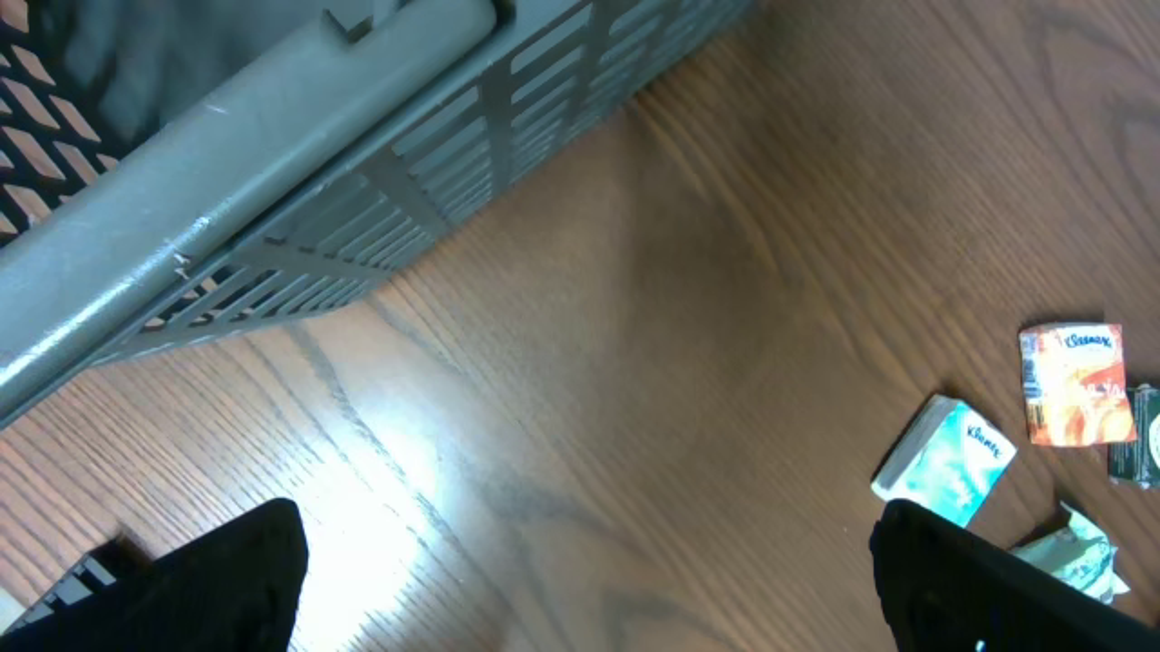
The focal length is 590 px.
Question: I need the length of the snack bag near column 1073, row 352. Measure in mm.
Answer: About 74 millimetres.

